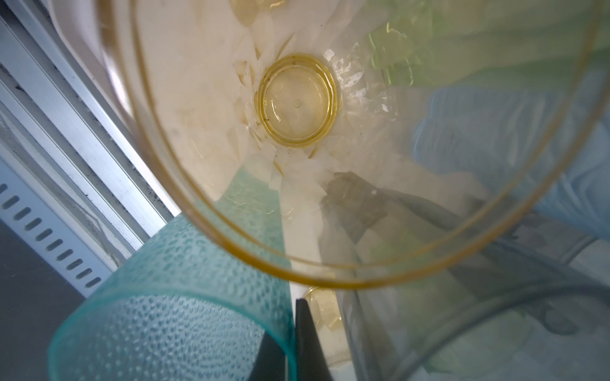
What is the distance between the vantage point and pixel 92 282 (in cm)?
20.2

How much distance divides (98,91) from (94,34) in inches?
1.35

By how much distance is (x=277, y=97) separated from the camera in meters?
0.164

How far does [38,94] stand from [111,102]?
0.051 m

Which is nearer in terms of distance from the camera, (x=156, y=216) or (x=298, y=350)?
(x=298, y=350)

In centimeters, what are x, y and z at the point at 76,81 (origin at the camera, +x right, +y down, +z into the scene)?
(-15.8, -7.5, 15.7)

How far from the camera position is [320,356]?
6.4cm

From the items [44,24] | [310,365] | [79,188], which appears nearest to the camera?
[310,365]

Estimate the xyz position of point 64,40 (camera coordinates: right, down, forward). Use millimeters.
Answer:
(-155, -96, 145)

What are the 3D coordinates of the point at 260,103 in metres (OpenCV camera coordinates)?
(-0.024, -0.063, 0.165)

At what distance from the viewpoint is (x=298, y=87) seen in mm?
162

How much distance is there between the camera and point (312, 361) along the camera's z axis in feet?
0.201

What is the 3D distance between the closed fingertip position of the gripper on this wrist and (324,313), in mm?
153

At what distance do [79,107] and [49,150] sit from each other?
0.042m

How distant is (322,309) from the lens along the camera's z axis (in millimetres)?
225

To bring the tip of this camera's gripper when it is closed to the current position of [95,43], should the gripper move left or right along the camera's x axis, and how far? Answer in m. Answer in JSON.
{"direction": "left", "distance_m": 0.138}

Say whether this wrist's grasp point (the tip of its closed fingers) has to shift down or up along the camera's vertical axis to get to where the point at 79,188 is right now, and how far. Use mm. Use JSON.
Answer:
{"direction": "up", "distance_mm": 53}

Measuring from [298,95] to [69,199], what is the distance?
0.677 ft

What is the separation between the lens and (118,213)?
0.187 metres

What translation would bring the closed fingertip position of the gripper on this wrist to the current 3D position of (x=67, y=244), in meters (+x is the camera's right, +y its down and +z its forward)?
(-0.201, -0.005, 0.095)

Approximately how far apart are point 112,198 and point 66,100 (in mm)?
76

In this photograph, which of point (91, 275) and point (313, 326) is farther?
point (91, 275)

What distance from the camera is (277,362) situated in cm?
6.3

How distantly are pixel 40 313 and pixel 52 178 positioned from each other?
0.135 metres

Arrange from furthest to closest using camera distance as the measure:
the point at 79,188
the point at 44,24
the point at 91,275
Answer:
the point at 91,275 > the point at 79,188 > the point at 44,24

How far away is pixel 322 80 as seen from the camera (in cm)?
16.1

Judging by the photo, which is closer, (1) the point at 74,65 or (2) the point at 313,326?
(2) the point at 313,326
